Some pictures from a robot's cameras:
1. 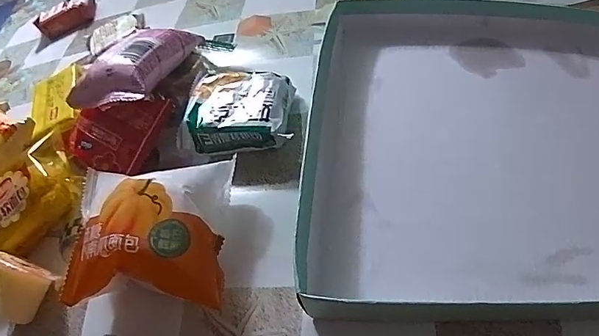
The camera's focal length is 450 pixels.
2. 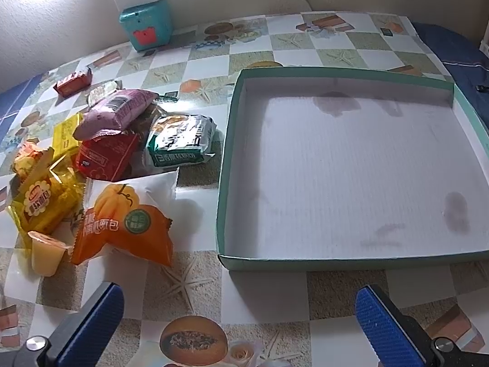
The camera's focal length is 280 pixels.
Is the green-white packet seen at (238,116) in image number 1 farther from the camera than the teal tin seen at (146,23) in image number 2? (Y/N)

N

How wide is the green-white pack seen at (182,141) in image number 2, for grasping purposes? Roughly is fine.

about 7 cm

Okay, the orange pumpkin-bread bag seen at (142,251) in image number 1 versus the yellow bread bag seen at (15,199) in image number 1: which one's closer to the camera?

the orange pumpkin-bread bag

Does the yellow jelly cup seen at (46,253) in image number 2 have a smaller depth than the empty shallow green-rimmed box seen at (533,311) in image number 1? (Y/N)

N

